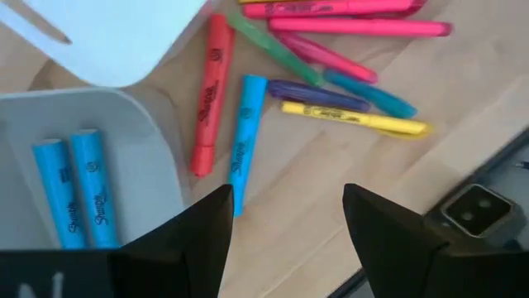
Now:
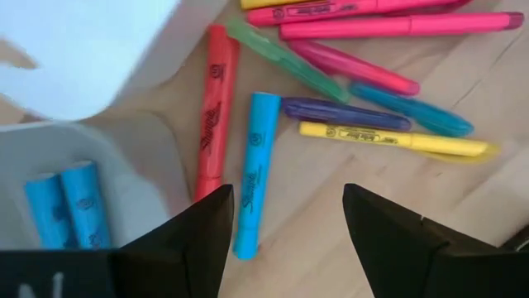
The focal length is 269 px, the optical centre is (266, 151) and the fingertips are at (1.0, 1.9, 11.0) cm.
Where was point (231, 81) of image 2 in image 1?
[227, 63]
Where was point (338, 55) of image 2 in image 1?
[316, 47]
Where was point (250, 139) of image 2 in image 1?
[241, 113]
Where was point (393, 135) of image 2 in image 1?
[356, 115]
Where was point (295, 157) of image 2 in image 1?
[277, 130]
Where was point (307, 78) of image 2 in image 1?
[291, 64]
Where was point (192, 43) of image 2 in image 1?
[195, 29]
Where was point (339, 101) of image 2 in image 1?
[315, 85]
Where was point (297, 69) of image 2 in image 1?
[284, 56]
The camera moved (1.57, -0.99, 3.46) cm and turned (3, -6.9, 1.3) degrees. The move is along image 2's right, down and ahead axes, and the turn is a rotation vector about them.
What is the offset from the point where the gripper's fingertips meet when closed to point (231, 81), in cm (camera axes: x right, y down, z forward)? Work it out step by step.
Match in image 1: (227, 63)
Lens distortion: small
With the camera's turn undone = (227, 63) rotated by (-3, 6.9, -1.3) degrees = (258, 80)
Shift in x = 258 - 231 = 27 px
Pixels from centre = 258 - 266 = -8 px
Depth = (focal length * move right - pixels from centre * move ahead) / shift = (269 * 1.57 - (-8) * 3.46) / 27 = (422.33 - (-27.68)) / 27 = 450.01 / 27 = 16.7 cm
Right of the camera = (x - centre x) * depth / focal length = (231 - 266) * 16.7 / 269 = -2.2 cm
Down from the camera = (y - centre y) * depth / focal length = (81 - 151) * 16.7 / 269 = -4.3 cm
Offset = (right, down, depth) - fingertips = (-2.2, -4.3, 16.7) - (1.0, 1.9, 11.0) = (-3.2, -6.2, 5.7) cm
Would closing now pinch that exact spot? no
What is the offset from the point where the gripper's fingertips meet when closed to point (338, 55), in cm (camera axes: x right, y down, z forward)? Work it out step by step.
Match in image 1: (316, 47)
Lens distortion: small
With the camera's turn undone = (316, 47) rotated by (-3, 6.9, -1.3) degrees = (347, 59)
Shift in x = 347 - 338 = 9 px, too small to triangulate
Depth ~ 16.2 cm
Right of the camera = (x - centre x) * depth / focal length = (338 - 266) * 16.2 / 269 = 4.3 cm
Down from the camera = (y - centre y) * depth / focal length = (55 - 151) * 16.2 / 269 = -5.8 cm
Offset = (right, down, depth) - fingertips = (4.3, -5.8, 16.2) - (1.0, 1.9, 11.0) = (3.3, -7.7, 5.2) cm
Would closing now pinch that exact spot? no
